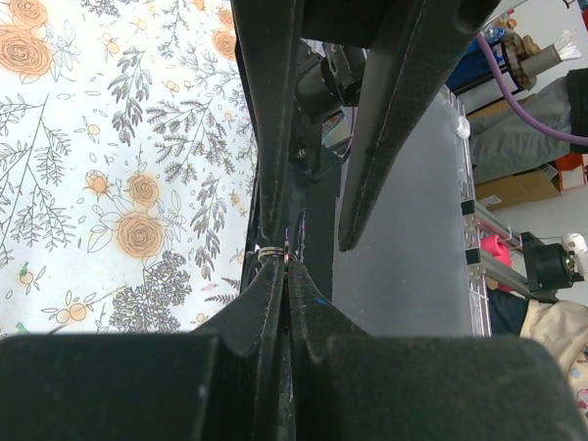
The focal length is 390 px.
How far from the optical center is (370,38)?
0.443 ft

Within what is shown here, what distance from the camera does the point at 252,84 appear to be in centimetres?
10.1

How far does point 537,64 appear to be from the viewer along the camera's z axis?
203.1cm

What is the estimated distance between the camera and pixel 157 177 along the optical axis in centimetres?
35.2

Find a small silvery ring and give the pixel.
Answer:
(269,254)

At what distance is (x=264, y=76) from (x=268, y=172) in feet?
0.09

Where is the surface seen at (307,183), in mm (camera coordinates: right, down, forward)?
(17, -47, 490)

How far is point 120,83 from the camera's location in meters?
0.35

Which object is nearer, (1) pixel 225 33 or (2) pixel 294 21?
(2) pixel 294 21

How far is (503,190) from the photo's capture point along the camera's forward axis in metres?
2.05

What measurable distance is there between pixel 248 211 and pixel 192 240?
76 mm

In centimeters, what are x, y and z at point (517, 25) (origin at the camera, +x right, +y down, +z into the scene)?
(133.2, -115.7, 227.8)

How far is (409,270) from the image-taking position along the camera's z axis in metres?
0.61

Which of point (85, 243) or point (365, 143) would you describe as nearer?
point (365, 143)

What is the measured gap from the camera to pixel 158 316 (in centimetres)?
32.0

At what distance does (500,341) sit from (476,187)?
228.7 centimetres

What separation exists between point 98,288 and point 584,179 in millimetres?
2337

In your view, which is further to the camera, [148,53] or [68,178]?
[148,53]
